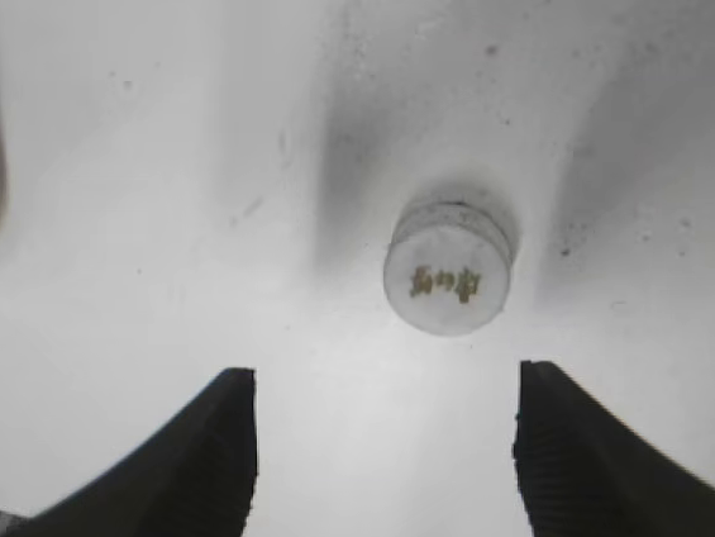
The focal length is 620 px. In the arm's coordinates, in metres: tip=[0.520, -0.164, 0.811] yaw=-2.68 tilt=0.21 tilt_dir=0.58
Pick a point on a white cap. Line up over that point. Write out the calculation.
White cap: at (448, 265)
Spot straight below the gripper: (415, 321)
Gap right in the image: about 0.008 m
Gap up in the image: about 0.021 m
Image right, in the arm's axes = (cos(yaw), sin(yaw)) = (cos(-2.68), sin(-2.68)) = (-0.895, -0.445)
Image up, in the arm's axes = (-sin(yaw), cos(yaw)) = (0.445, -0.895)
Move = gap right * image right + gap up * image up = 0.008 * (-0.895, -0.445) + 0.021 * (0.445, -0.895) = (0.002, -0.022) m
Target = tip + move = (0.520, -0.164) + (0.002, -0.022) = (0.522, -0.186) m
Length of the move = sqrt(0.002^2 + (-0.022)^2) = 0.022 m
Lined up to begin with (within 0.02 m)? 0.022 >= 0.02, so no
